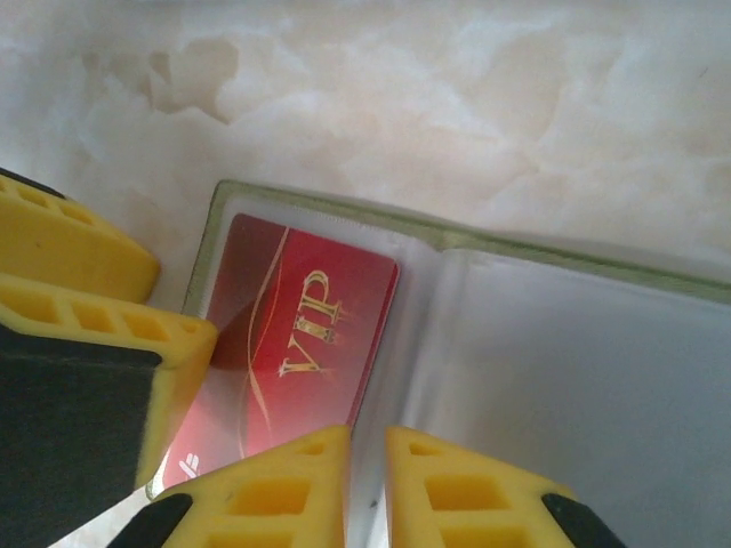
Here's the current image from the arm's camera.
Report the card holder at (571, 378)'s offset above or below the gripper's aim line in the gripper's frame. -> Move 0.9 cm up.
Where's the card holder at (571, 378) relative to the claw, left or right? -> From what I can see, right.
The card holder at (571, 378) — how far ahead of the fingertips along the approach axis? -> 1.1 cm in the pointing direction.
